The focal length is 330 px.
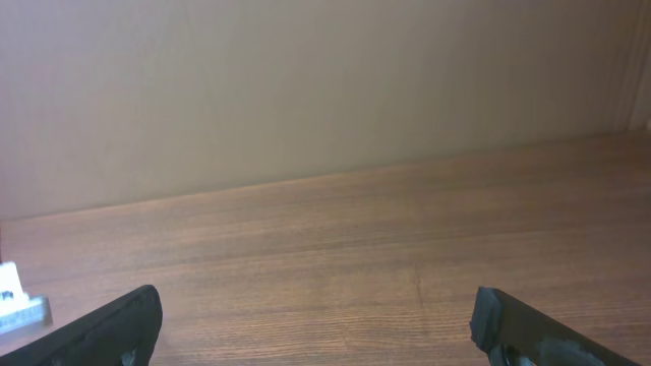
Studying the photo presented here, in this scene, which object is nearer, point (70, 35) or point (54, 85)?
point (70, 35)

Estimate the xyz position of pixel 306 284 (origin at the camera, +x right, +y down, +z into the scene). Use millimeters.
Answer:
(-18, 116, 374)

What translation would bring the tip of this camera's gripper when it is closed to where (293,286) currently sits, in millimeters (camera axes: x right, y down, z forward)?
(-32, 83, 279)

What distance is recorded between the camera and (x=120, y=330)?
0.075 metres

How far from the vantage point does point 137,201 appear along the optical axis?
2.290 ft

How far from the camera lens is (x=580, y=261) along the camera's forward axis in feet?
1.088

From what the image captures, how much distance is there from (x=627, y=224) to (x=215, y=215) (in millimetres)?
566

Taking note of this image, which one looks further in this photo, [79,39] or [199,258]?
[79,39]

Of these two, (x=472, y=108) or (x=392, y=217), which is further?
(x=472, y=108)

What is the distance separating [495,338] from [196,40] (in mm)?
598

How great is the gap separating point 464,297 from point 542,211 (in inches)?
7.39

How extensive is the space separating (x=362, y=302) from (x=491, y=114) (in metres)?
0.436

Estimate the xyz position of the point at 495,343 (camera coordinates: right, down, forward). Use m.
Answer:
(0.045, 0.042, 0.085)

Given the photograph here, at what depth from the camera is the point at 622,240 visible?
349 millimetres

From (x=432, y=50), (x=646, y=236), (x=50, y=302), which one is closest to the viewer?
(x=646, y=236)

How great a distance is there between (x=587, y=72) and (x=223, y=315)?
668 mm

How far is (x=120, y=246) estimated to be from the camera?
1.735 feet

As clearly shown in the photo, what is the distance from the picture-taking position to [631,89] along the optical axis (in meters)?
0.555

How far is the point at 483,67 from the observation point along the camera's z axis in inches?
21.67

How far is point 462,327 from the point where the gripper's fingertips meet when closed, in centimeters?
24.8

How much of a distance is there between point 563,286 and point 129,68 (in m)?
0.692

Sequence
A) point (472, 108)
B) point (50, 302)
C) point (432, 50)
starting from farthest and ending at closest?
point (472, 108) → point (432, 50) → point (50, 302)

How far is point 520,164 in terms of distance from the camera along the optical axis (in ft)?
1.768

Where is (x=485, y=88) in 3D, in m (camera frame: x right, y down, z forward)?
(0.282, -0.161, 0.566)

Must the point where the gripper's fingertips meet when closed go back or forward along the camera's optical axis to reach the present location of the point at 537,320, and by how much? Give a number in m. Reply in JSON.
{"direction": "back", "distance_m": 0.023}

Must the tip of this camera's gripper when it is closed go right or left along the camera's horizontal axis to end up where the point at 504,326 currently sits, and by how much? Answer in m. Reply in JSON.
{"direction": "right", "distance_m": 0.045}

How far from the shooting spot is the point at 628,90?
21.84 inches
